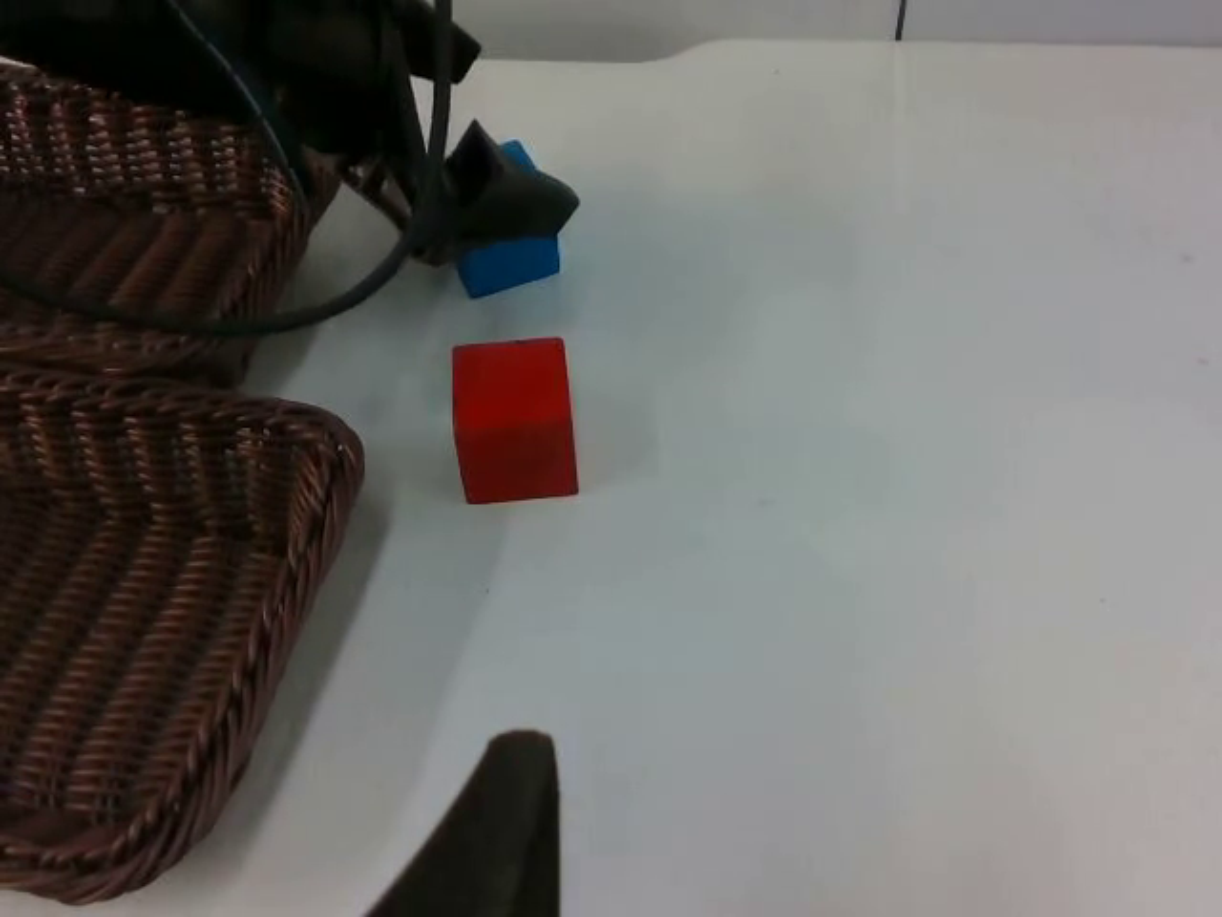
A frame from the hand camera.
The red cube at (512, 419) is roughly 4.8cm across.
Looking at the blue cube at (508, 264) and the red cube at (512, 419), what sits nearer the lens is the red cube.
